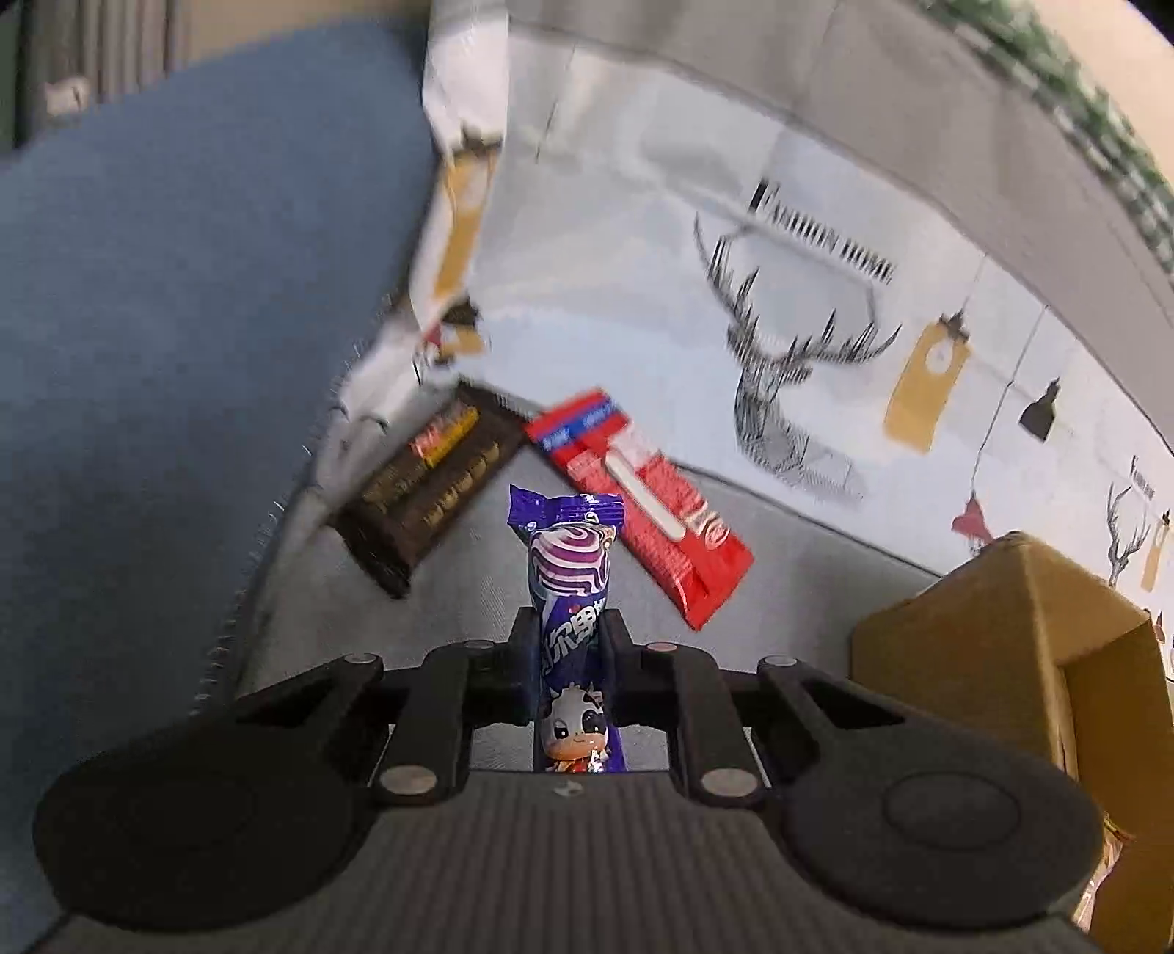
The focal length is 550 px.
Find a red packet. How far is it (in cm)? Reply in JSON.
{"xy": [674, 531], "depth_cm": 29.1}
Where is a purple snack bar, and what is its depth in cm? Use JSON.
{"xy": [569, 534], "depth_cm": 13.7}
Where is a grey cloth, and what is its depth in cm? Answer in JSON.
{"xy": [202, 246], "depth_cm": 12.6}
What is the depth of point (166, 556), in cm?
11.9
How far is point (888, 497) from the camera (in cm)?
39.4
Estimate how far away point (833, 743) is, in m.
0.06
